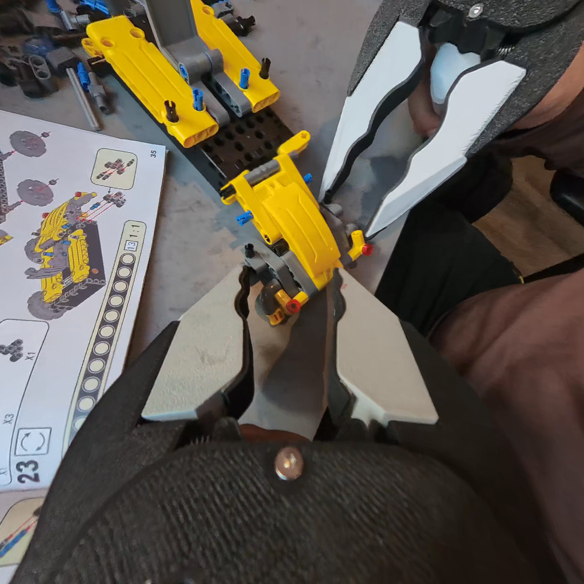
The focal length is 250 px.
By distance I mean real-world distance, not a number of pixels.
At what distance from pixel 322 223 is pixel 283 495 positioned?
12.5 cm

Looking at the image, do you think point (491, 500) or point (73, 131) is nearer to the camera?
point (491, 500)

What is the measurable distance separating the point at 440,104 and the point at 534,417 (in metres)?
0.241

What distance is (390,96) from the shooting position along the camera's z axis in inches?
5.56

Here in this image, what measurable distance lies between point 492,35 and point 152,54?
0.171m

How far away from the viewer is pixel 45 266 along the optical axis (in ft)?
0.400

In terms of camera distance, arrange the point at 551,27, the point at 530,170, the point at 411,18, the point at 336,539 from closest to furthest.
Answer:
the point at 336,539, the point at 551,27, the point at 411,18, the point at 530,170

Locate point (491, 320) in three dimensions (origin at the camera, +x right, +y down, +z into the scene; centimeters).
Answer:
(20.7, 2.9, 25.5)

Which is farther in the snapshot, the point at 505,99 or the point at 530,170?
the point at 530,170

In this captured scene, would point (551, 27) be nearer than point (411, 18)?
Yes

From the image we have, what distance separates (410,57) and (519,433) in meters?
0.272

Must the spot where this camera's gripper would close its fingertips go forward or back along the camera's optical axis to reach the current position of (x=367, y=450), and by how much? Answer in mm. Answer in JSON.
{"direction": "back", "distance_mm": 101}

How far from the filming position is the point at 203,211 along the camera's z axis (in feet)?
0.508

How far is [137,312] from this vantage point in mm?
128

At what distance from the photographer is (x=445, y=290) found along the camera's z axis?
1.066 ft

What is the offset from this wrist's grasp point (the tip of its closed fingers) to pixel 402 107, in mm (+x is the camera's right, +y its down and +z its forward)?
(102, -156, 74)

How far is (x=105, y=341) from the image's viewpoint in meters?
0.119

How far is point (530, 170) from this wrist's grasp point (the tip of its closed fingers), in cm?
198.0

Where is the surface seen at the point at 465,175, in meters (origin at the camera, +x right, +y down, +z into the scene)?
(0.472, -0.317, 0.665)

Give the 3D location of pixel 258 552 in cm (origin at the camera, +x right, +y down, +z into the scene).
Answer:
(-0.5, 4.2, 3.9)

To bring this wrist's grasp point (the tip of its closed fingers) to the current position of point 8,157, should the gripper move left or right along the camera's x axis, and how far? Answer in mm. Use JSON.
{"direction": "left", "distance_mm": 149}

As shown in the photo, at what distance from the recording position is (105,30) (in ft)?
0.409

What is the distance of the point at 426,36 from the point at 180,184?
0.169m

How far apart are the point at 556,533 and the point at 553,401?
8.6 centimetres

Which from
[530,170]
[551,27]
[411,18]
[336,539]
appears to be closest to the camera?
[336,539]

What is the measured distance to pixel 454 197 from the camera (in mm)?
725

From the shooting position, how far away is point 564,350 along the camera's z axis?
0.641ft
